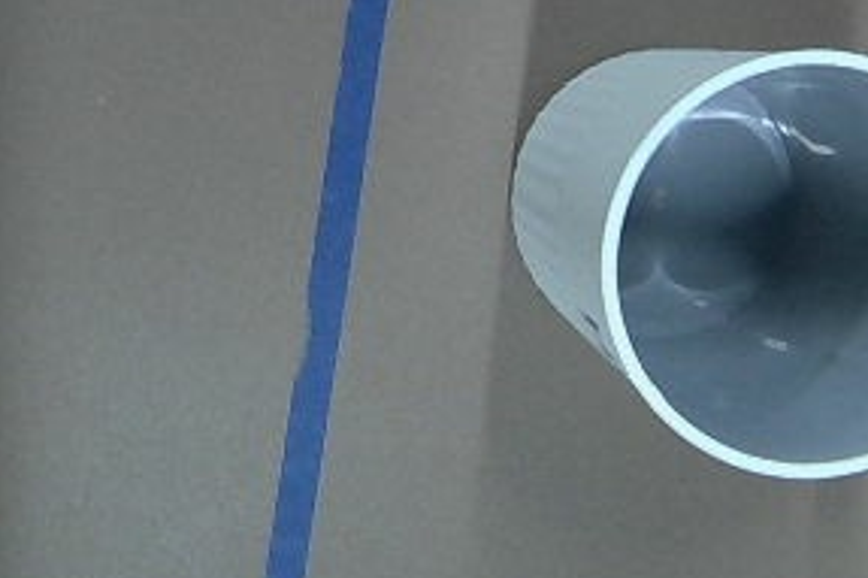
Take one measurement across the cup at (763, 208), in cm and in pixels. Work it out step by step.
Real size ≈ 8.7 cm
Edge pixels: (743, 52), (798, 479)
Apparent size = √((798 - 743)² + (479 - 52)²) = 431 px
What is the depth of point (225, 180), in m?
0.354
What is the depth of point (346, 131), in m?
0.356
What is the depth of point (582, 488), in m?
0.368
